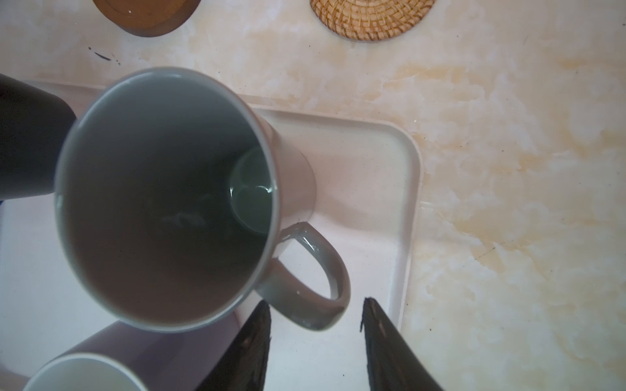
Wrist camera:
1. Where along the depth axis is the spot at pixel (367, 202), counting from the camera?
approximately 17.5 centimeters
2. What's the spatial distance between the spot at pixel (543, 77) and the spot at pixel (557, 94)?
approximately 1.5 centimeters
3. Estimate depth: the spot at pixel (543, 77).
approximately 16.3 centimeters
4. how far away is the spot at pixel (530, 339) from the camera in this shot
approximately 16.4 centimeters
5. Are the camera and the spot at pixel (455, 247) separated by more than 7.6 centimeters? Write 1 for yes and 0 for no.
1
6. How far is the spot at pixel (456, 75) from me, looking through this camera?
approximately 17.0 centimeters
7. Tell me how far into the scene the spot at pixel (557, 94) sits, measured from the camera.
approximately 16.2 centimeters
